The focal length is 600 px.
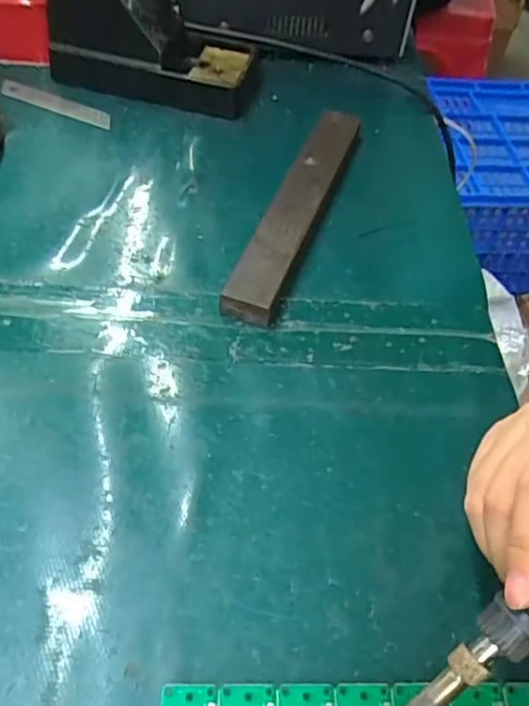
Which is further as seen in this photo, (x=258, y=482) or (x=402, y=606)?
(x=258, y=482)

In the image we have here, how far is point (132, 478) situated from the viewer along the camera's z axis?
27.8 cm

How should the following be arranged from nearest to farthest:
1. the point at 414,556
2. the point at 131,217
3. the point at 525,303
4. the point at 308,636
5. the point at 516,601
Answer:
the point at 516,601
the point at 308,636
the point at 414,556
the point at 131,217
the point at 525,303

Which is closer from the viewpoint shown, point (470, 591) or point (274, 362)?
point (470, 591)

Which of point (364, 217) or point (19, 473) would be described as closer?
point (19, 473)

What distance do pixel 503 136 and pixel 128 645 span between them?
3.727 feet

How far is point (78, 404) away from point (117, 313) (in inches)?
2.57

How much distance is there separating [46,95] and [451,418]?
1.241 ft

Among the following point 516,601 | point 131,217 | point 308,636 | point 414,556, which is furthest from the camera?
point 131,217

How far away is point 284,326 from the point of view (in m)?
0.35

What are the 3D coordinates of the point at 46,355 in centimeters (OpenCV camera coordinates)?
(-11.5, 0.2, 31.6)

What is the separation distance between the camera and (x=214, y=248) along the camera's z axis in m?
0.38

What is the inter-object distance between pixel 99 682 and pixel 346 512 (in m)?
0.13

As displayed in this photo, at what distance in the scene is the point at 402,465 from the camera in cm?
29.5

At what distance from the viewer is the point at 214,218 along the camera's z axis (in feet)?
1.30

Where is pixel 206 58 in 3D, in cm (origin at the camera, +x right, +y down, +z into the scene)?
(-4.5, -22.5, 48.0)

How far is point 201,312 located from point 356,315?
0.298ft

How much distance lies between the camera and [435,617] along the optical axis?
24.8 cm

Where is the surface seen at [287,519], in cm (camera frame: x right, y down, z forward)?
(1.1, 7.7, 27.1)

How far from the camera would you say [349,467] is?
292 millimetres

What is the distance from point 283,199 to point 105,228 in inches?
4.49

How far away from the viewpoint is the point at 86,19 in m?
0.45

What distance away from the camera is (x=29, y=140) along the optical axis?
1.417ft
